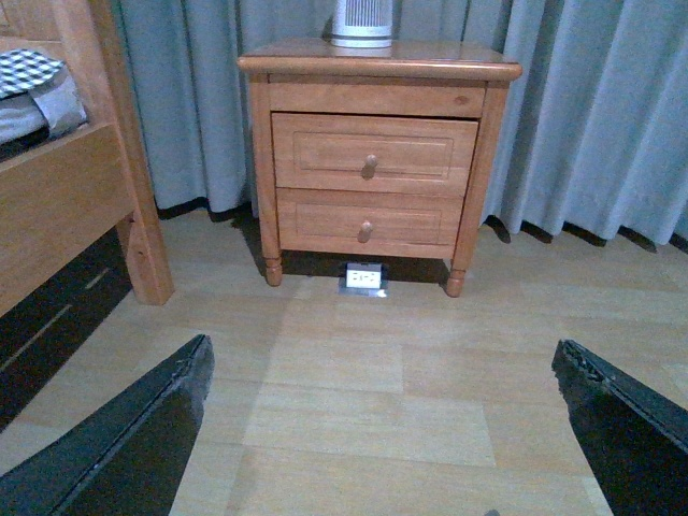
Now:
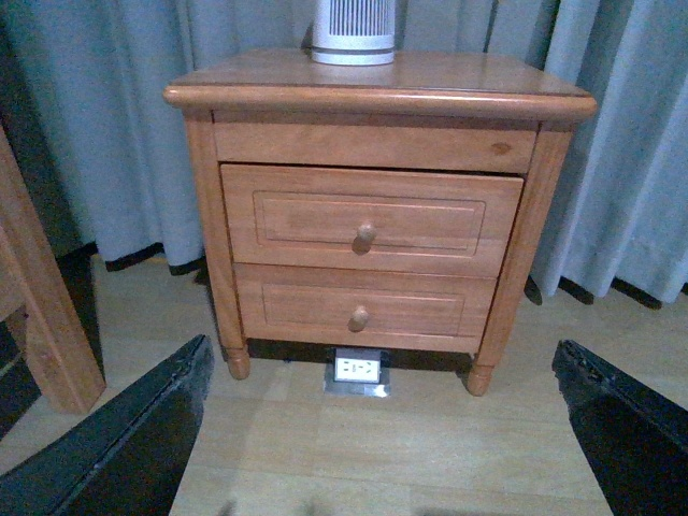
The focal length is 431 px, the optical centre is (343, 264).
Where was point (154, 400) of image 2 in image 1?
on the gripper
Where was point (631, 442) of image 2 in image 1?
on the gripper
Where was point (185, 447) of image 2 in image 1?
on the gripper
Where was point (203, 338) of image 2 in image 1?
on the gripper
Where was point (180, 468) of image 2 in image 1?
on the gripper
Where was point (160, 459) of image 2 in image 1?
on the gripper
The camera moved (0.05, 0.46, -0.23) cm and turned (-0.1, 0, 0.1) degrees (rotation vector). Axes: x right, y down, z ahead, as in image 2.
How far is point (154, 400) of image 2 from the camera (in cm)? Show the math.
Match in image 1: it moves with the camera, so can't triangulate
Depth ≈ 7.6 cm
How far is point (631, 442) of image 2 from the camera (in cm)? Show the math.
Match in image 1: it moves with the camera, so can't triangulate
Depth ≈ 7.9 cm
